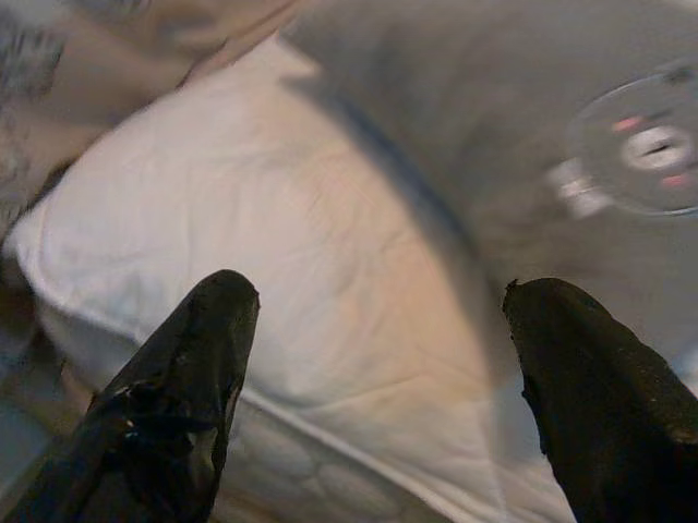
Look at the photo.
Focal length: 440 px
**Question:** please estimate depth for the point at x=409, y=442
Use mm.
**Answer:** 315

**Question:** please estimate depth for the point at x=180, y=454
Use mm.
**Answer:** 60

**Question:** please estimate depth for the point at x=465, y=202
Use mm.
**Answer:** 280

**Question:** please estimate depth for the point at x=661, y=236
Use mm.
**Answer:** 220

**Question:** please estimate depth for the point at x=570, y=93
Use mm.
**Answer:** 253

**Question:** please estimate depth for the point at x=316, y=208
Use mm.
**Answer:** 387

